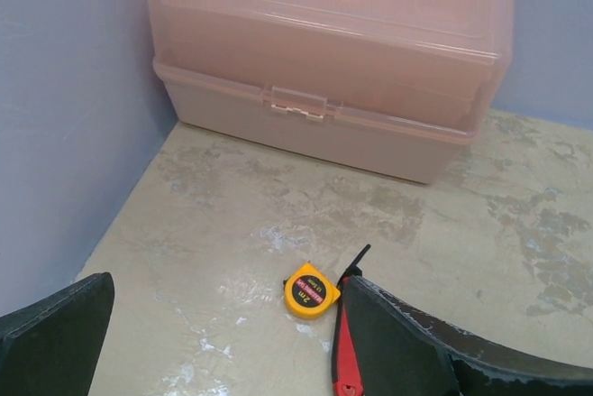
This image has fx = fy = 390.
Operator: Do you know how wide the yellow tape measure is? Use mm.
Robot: To fit around the yellow tape measure, the fingers should spread 56 mm.
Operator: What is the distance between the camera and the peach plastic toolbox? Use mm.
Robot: Looking through the camera, the peach plastic toolbox is about 446 mm away.
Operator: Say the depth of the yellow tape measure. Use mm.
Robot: The camera sees the yellow tape measure at a depth of 455 mm.
